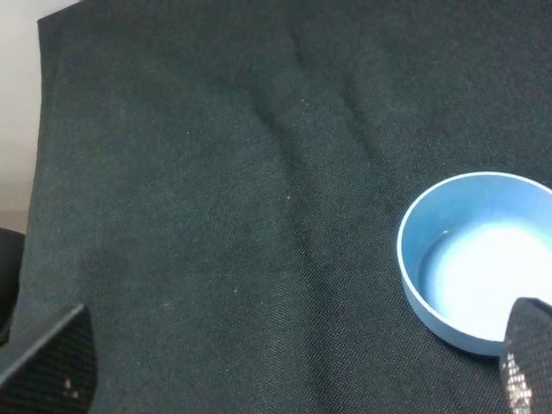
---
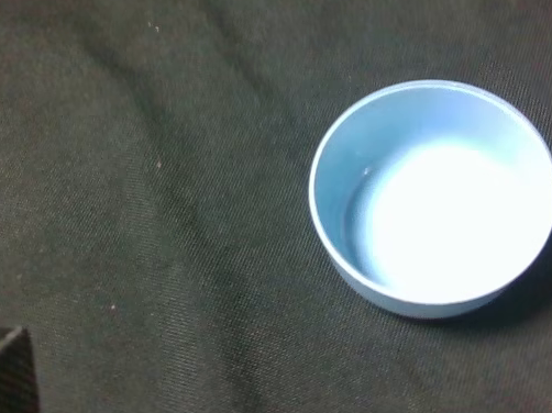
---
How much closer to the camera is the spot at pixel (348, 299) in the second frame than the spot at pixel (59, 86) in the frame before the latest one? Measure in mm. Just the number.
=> 208
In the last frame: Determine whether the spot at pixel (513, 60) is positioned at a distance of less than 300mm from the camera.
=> No.
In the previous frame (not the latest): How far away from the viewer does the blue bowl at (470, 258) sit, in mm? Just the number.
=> 374
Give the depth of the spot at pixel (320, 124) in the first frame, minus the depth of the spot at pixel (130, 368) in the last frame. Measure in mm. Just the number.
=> 110
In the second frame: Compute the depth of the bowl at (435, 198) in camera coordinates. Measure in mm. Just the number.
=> 368
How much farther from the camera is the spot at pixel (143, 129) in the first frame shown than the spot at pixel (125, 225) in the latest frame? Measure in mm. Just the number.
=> 114
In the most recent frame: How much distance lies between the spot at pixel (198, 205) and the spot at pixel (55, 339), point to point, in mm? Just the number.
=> 110
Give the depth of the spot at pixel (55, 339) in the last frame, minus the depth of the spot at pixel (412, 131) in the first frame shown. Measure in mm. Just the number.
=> -74
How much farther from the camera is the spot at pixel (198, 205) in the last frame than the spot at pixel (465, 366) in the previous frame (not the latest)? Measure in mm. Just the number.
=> 52
